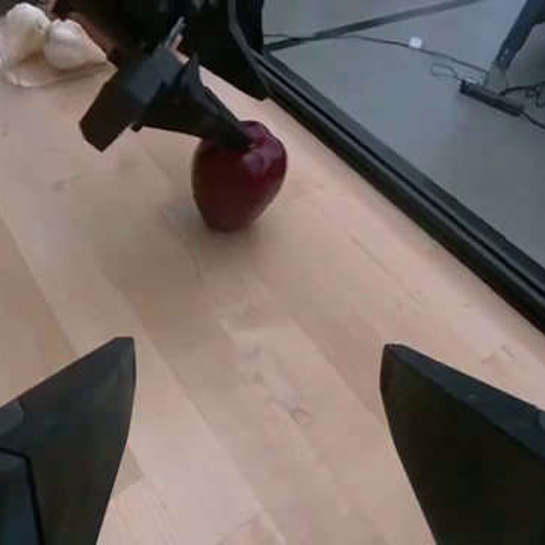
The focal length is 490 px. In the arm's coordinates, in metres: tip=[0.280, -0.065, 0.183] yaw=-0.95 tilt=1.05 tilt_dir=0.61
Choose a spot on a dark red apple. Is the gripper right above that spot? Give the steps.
Dark red apple: pixel (236, 174)
Where the gripper would land: (229, 542)
Offset right in the picture: about 0.004 m
Offset up in the picture: about 0.219 m
Picture right, in the arm's axes = (cos(yaw), sin(yaw)) = (cos(-0.95), sin(-0.95)) = (0.582, -0.813)
Picture up, in the arm's axes = (-sin(yaw), cos(yaw)) = (0.813, 0.582)
Move = offset right * picture right + offset up * picture up = 0.004 * (0.582, -0.813) + 0.219 * (0.813, 0.582) = (0.180, 0.124) m
New position = tip + move = (0.280, -0.065) + (0.180, 0.124) = (0.460, 0.059) m
Distance to move = sqrt(0.180^2 + 0.124^2) = 0.219 m
Lined up (within 0.02 m)? 0.219 >= 0.02, so no
